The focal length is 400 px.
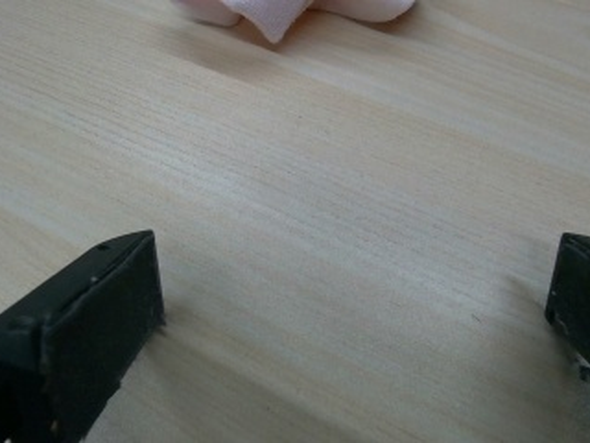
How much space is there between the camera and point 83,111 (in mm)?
134

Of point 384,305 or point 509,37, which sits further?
point 509,37

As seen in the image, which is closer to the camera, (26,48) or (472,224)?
(472,224)

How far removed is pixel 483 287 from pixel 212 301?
0.070 metres

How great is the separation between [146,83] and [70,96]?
25 millimetres

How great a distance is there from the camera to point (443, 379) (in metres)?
0.091

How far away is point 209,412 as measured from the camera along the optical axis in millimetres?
91

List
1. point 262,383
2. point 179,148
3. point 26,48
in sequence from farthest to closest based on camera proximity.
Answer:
point 26,48 → point 179,148 → point 262,383

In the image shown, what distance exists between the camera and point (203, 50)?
144mm

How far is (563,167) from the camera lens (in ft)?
0.378

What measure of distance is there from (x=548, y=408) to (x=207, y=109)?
0.125m

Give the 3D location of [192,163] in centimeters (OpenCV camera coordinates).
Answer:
(-3.1, -1.7, 12.3)

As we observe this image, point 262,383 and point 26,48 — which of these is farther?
point 26,48

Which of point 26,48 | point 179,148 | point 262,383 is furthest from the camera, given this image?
point 26,48

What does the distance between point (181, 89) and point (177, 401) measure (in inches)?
3.79

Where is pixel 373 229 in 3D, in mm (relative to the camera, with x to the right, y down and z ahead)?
(22, 2, 109)

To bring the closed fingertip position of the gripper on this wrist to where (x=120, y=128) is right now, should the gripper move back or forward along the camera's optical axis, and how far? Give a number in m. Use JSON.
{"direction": "forward", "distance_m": 0.018}

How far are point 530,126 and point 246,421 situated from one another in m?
0.118

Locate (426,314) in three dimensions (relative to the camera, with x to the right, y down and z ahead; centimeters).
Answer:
(3.3, 2.3, 9.8)

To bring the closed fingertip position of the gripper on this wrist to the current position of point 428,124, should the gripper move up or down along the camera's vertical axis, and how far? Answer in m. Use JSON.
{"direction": "up", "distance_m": 0.037}

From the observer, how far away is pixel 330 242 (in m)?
0.109

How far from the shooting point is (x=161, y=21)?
152mm

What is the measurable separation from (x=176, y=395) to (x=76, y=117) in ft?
0.308

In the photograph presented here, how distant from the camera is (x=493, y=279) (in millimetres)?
101

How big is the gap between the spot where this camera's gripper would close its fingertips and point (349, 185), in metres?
0.018

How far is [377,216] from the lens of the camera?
11.1 cm

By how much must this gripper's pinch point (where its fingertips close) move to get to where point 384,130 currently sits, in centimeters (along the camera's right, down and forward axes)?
(1.3, -3.5, 1.3)
